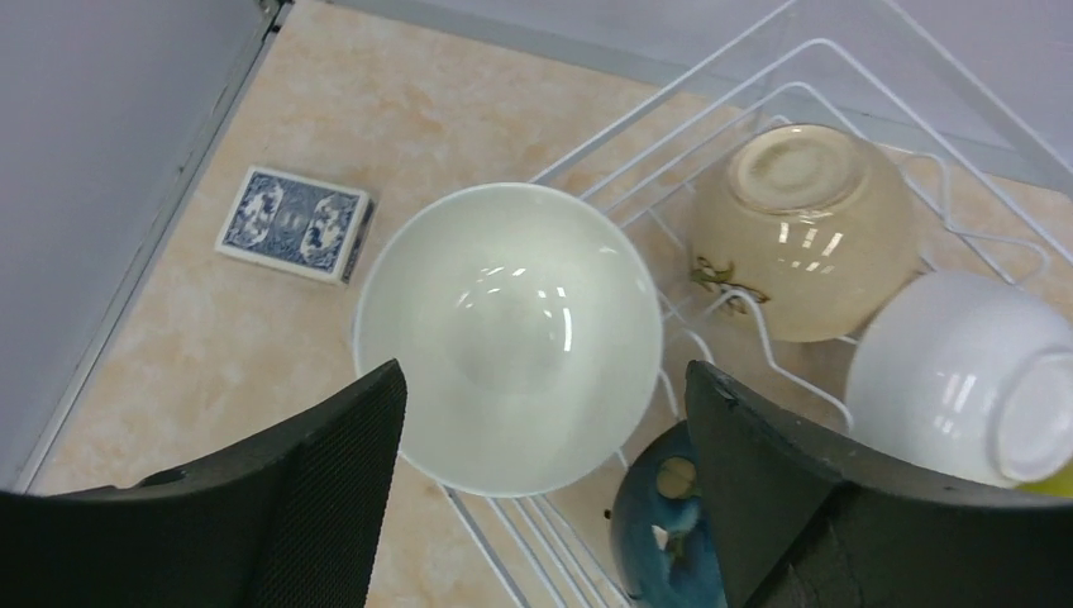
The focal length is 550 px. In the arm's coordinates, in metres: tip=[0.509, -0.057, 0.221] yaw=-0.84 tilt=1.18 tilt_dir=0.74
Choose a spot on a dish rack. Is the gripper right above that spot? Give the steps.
Dish rack: at (538, 544)
Spot straight below the gripper: (551, 412)
Gap right in the image ≈ -0.010 m
Gap up in the image ≈ -0.064 m
Image right, in the arm's axes = (cos(yaw), sin(yaw)) = (cos(-0.84), sin(-0.84)) = (0.667, -0.745)
Image up, in the arm's axes = (-sin(yaw), cos(yaw)) = (0.745, 0.667)
Move = gap right × image right + gap up × image up = -0.010 × (0.667, -0.745) + (-0.064) × (0.745, 0.667) = (-0.054, -0.035) m
Goal = tip + move = (0.509, -0.057) + (-0.054, -0.035) = (0.455, -0.092) m
Length of the move = √((-0.054)² + (-0.035)²) = 0.064 m
Lined up (within 0.02 m)? 0.064 ≥ 0.02, so no
